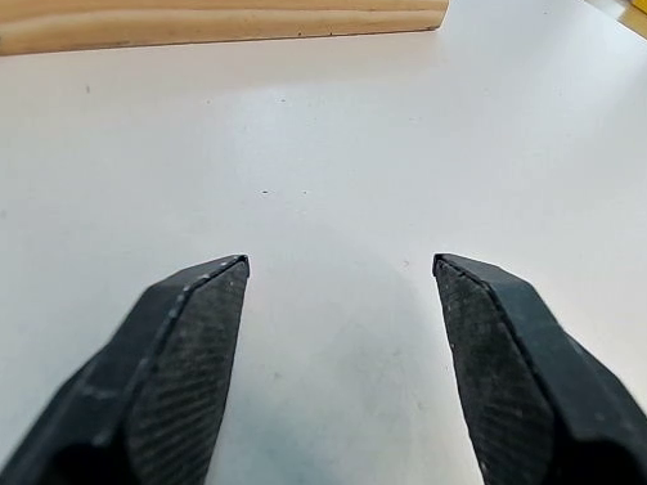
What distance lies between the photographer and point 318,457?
0.300 feet

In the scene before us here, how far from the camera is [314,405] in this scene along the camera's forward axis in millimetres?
99

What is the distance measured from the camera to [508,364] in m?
0.061

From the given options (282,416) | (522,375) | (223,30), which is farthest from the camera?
(223,30)

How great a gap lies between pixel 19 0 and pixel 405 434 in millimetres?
194

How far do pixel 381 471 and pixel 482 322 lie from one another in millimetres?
49

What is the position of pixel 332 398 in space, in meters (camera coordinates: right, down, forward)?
(0.002, 0.041, 0.101)

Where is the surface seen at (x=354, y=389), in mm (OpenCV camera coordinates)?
(8, 39, 103)

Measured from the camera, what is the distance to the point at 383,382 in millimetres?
106

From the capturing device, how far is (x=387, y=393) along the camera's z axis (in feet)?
0.343

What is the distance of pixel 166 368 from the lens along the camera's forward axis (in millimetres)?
61

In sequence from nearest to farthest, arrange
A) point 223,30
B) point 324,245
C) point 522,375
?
1. point 522,375
2. point 324,245
3. point 223,30

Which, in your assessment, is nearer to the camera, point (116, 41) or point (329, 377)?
point (329, 377)

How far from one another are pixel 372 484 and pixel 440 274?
0.052m

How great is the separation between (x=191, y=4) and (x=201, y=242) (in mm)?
120

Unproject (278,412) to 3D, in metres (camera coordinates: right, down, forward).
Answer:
(-0.011, 0.042, 0.095)

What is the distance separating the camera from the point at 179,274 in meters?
0.080

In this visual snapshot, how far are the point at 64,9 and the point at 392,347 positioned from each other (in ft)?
0.571

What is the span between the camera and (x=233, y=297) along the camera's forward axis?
88 mm

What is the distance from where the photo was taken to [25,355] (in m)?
0.095

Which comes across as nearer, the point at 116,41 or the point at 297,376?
the point at 297,376

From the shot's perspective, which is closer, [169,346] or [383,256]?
[169,346]

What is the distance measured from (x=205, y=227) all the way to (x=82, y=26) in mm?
106
